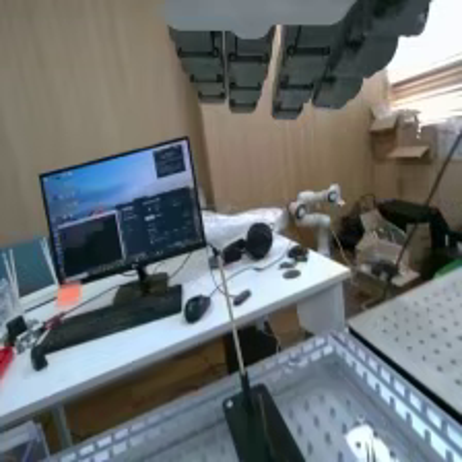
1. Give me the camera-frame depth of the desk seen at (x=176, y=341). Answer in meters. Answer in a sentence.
The distance from the camera to the desk seen at (x=176, y=341) is 0.72 meters.
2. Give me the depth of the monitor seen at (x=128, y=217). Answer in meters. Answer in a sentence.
The distance from the camera to the monitor seen at (x=128, y=217) is 1.01 meters.
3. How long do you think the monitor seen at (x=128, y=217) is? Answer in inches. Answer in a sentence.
The longest visible dimension of the monitor seen at (x=128, y=217) is 20 inches.
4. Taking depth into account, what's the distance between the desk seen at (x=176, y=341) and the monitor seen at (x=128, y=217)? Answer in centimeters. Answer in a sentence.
The desk seen at (x=176, y=341) and the monitor seen at (x=128, y=217) sit about 45 centimeters from each other.
